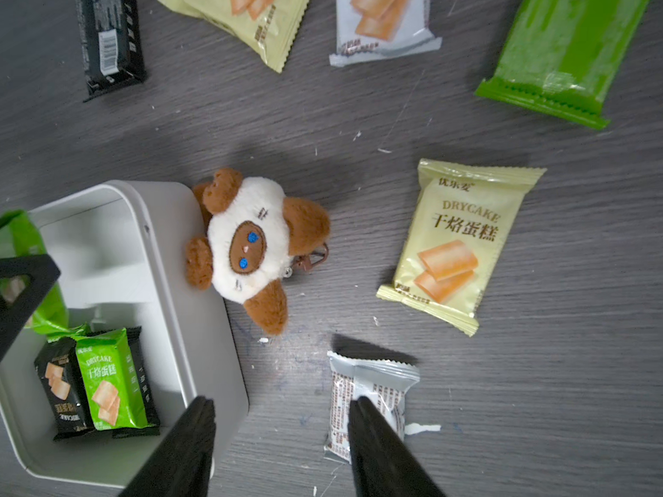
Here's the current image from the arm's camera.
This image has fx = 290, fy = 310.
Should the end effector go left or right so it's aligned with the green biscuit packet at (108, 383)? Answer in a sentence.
That's left.

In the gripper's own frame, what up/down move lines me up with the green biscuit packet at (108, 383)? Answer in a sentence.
Move the gripper 9.8 cm down.

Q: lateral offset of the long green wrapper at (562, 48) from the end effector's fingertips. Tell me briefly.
About 12.0 cm to the right.

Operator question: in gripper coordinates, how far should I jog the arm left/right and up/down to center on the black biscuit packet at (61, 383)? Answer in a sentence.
Shift 18.8 cm to the left and 11.1 cm down.

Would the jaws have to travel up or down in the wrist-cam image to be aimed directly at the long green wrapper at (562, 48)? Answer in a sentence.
It's up.

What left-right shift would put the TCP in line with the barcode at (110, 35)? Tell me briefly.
Maybe 12.5 cm to the left.

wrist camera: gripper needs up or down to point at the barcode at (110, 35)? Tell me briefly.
Direction: up.

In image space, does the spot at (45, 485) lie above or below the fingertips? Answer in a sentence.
In the picture, the spot at (45, 485) is below the fingertips.

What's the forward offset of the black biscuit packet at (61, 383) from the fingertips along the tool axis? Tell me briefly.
9.9 cm in the pointing direction.

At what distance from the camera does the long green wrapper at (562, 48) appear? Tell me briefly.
Roughly 12.9 cm.

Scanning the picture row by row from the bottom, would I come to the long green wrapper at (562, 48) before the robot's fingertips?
No.

